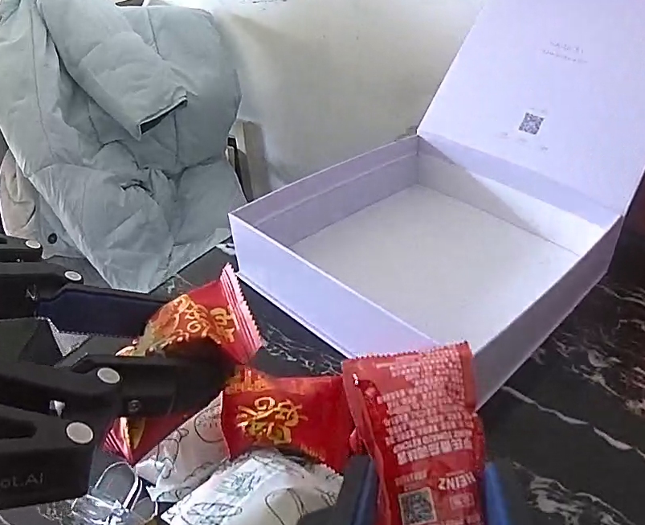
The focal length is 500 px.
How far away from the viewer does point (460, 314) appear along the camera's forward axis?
0.348 metres

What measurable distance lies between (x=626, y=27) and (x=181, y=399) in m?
0.468

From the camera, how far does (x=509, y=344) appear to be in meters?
0.268

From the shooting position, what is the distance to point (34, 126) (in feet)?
2.189

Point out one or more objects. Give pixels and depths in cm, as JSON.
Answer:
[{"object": "red ketchup sachet", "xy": [430, 470], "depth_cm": 11.0}, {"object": "red candy packet", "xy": [201, 321], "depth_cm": 14.6}, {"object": "grey-green jacket", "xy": [112, 108], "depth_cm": 75.5}, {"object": "white wrapped snack", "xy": [241, 510], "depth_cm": 19.6}, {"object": "box", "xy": [434, 253], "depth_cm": 41.0}]

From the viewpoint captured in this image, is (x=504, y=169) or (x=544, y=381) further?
(x=504, y=169)

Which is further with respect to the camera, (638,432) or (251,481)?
(638,432)

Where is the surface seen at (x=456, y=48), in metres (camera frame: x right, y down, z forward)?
(0.171, -0.306, 0.632)

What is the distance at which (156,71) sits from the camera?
79.1 centimetres

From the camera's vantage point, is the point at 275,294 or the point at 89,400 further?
the point at 275,294

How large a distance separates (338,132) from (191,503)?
742 mm

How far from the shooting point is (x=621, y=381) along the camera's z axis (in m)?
0.283

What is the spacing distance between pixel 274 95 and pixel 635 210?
2.323 ft

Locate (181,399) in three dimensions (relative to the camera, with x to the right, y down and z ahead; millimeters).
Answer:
(-41, 37, 133)

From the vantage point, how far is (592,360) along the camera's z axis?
302 millimetres

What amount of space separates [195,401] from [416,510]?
2.79 inches

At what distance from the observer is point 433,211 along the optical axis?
46.5cm

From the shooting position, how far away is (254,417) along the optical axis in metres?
0.244
